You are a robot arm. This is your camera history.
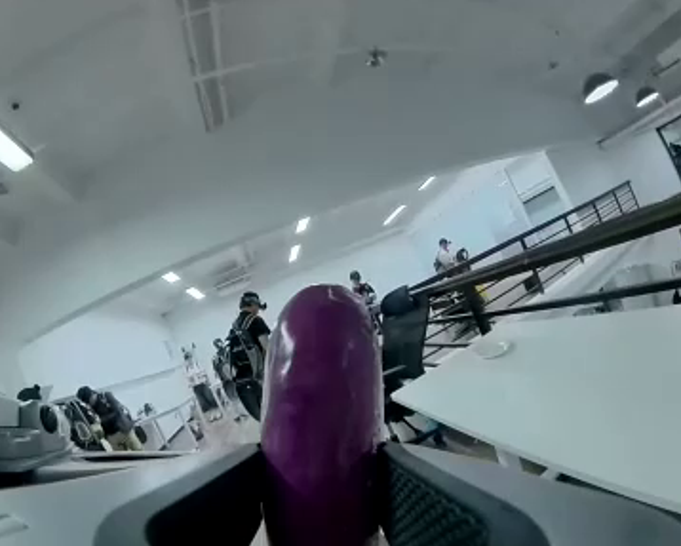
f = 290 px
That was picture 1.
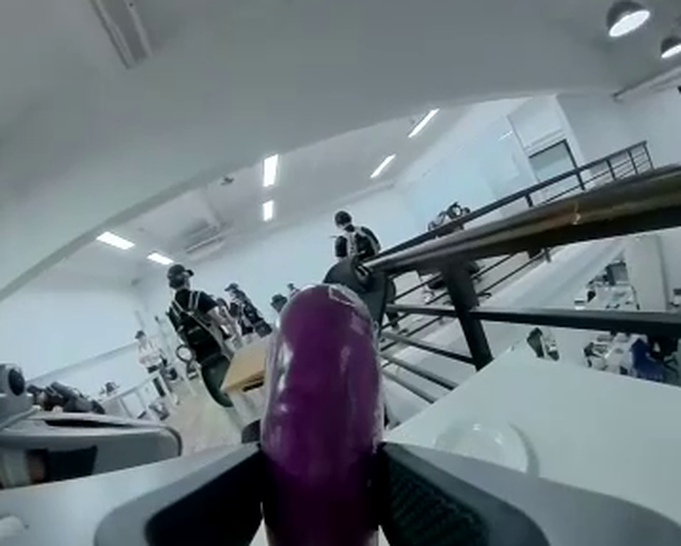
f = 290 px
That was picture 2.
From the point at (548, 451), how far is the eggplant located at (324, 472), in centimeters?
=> 34 centimetres.
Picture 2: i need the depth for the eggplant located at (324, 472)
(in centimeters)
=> 8 centimetres.
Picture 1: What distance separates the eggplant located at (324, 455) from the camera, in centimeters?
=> 9 centimetres.
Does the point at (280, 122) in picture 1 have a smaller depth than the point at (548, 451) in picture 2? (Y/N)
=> N.
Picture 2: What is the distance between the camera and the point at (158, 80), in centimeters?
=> 194 centimetres.
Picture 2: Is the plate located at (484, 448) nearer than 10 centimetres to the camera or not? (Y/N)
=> N.
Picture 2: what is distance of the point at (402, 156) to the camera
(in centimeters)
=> 542 centimetres.
